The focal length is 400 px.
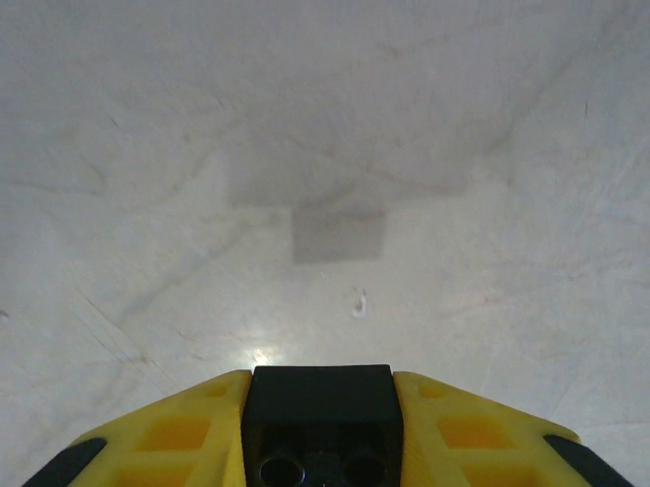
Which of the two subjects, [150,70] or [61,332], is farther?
[61,332]

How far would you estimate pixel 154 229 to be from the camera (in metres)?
0.145

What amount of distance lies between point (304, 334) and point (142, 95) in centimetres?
10.4

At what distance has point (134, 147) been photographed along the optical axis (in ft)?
0.450

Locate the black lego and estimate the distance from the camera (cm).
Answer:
[321,411], 7.8 cm

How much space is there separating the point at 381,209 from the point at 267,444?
9.3 cm

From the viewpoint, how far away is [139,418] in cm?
6.9

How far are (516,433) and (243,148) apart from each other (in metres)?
0.115

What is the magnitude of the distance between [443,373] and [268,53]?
140 millimetres

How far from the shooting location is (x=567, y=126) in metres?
0.141

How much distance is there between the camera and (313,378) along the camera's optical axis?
8.8 centimetres

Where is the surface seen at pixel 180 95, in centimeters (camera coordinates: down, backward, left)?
(-5.0, -13.3, 4.7)

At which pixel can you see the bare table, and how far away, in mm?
(457, 152), 142 mm

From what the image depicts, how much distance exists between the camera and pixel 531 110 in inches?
5.48

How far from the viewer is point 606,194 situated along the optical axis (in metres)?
0.149

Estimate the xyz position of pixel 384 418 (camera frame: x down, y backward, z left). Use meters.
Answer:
(0.033, -0.075, -0.012)

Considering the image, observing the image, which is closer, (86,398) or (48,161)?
(48,161)

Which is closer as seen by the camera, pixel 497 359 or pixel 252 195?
pixel 252 195

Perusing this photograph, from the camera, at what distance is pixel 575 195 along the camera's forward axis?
14.8cm
